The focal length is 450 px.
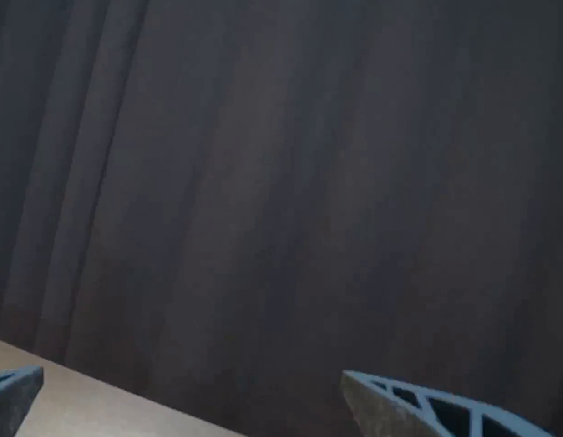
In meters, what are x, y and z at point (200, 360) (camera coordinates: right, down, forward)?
(-0.164, 0.302, 0.917)

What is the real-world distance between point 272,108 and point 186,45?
227mm

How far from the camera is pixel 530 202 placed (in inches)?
34.04

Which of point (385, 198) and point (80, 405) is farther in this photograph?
point (385, 198)

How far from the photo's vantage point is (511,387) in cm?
86.6

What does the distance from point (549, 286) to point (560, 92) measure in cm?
36.3

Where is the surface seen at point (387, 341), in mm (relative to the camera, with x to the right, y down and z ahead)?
(218, 246, 918)

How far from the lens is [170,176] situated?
3.019 feet

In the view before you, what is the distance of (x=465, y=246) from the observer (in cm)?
89.1

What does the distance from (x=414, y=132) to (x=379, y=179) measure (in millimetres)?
112

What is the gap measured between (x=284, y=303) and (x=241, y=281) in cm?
10.2

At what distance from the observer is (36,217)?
3.019 ft

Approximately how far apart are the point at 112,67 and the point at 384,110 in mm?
563

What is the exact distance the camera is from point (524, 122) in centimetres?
86.8

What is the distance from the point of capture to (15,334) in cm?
93.5

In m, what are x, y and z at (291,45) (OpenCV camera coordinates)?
(0.024, -0.342, 0.895)

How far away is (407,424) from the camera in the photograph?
0.283ft

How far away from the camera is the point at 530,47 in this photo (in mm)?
868

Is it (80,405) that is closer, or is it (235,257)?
(80,405)

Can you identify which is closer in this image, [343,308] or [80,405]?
[80,405]

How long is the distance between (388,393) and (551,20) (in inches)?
39.47
